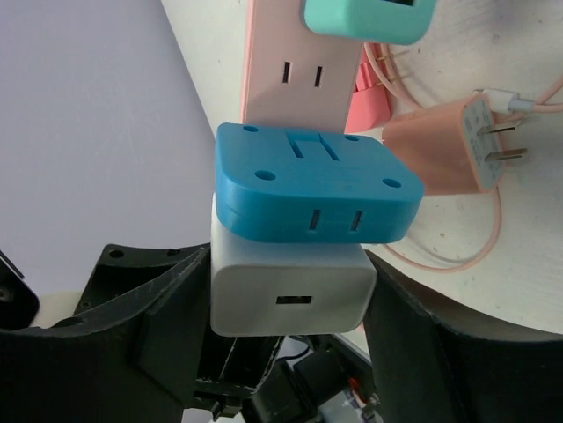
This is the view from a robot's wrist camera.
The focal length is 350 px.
In camera coordinates, the surface at (452, 166) has a depth of 15.1 cm.
Straight-line distance, the surface at (406, 223) to the surface at (174, 158): 60.5 cm.
Depth-wise, the surface at (174, 158) exceeds the surface at (406, 223) by 54.0 cm.
From the viewpoint of this photo, the surface at (493, 209) is 18.0 cm away.
The surface at (452, 166) lies at a distance from the surface at (267, 224) of about 9.9 cm.
The surface at (366, 18) sits 8.3 cm from the camera.
The distance between the lens and the surface at (267, 224) is 9.6 cm.
